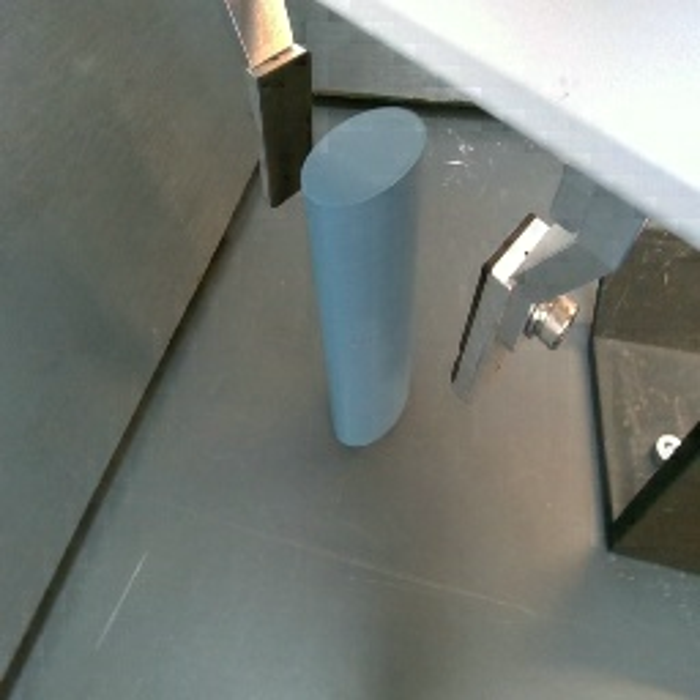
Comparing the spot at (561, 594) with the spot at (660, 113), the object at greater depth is the spot at (561, 594).
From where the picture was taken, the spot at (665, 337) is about 8 inches away.
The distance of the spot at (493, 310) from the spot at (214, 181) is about 8 inches.
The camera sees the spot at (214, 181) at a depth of 10 inches.
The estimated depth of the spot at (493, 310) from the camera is 4 inches.
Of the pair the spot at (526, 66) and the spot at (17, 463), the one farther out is the spot at (17, 463).
